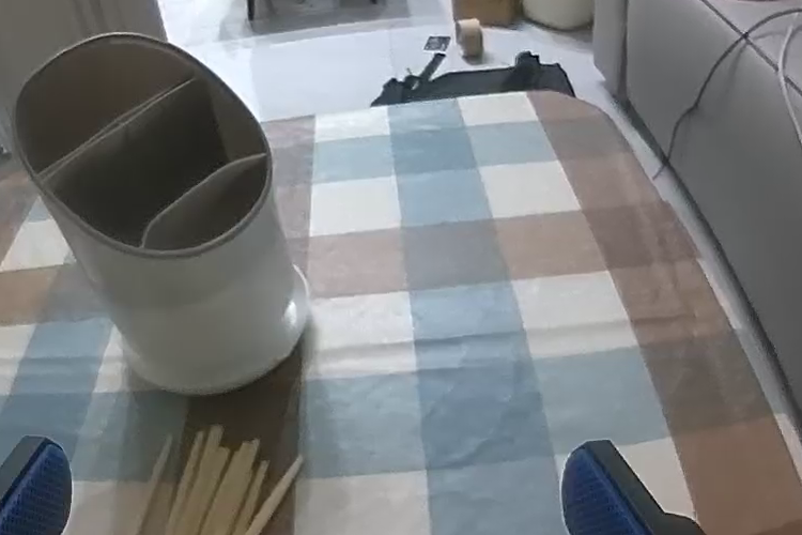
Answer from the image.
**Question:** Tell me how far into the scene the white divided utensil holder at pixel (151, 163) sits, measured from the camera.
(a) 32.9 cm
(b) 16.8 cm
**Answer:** a

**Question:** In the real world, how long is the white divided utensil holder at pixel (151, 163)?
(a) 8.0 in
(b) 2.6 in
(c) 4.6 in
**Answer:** a

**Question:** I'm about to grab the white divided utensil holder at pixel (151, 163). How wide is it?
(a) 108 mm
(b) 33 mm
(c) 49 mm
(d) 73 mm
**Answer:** a

